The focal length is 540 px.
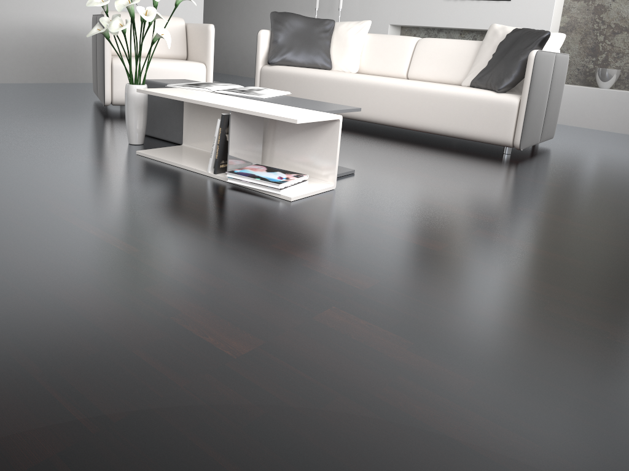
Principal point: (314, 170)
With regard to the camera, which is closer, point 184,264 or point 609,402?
point 609,402

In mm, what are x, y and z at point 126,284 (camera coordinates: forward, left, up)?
(1285, 447, -272)

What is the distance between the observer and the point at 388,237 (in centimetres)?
176

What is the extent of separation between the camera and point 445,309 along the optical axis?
1.30 m

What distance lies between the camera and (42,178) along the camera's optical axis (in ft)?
6.85

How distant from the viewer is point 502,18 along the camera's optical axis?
5610 millimetres

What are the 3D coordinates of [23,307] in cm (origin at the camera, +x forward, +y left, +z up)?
(115, 62, -29)

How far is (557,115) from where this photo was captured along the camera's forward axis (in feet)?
12.8

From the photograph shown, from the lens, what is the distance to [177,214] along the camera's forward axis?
1.80 metres

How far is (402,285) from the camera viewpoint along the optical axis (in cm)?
141

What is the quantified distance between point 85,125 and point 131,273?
2.16 m

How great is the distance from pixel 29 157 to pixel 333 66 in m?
2.71

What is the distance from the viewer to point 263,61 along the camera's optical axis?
4499 millimetres

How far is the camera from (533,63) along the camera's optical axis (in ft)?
10.5

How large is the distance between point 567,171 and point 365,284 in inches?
84.7

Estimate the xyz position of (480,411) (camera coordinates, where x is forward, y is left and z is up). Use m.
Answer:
(0.93, -0.29, -0.42)

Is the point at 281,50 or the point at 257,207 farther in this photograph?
the point at 281,50

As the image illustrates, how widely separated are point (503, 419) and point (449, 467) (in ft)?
0.55

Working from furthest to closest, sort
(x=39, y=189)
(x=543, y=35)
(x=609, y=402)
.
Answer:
(x=543, y=35) → (x=39, y=189) → (x=609, y=402)

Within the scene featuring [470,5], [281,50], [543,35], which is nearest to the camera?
[543,35]

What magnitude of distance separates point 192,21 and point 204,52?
2.60 m

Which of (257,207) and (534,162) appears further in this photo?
(534,162)

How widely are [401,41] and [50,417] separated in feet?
13.1
